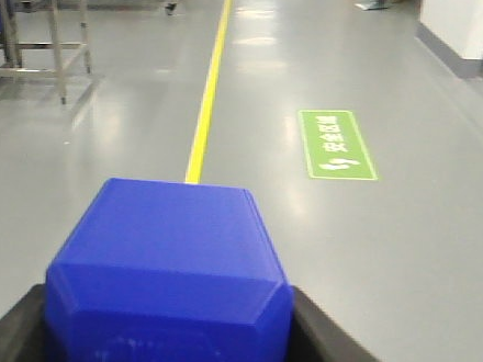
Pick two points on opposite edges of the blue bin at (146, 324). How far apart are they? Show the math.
Real size: about 4.4 cm
Edges: (46, 324), (289, 326)
Size in the image = sqrt((289 - 46)^2 + (326 - 324)^2) = 243 px
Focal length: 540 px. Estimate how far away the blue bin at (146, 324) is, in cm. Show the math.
Distance from the camera = focal length * real size / size in the image = 540 * 4.4 / 243 = 9.8 cm
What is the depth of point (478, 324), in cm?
150.3
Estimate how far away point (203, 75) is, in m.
3.42
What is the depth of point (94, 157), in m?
2.45
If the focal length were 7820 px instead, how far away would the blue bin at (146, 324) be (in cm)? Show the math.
Distance from the camera = focal length * real size / size in the image = 7820 * 4.4 / 243 = 141.6 cm
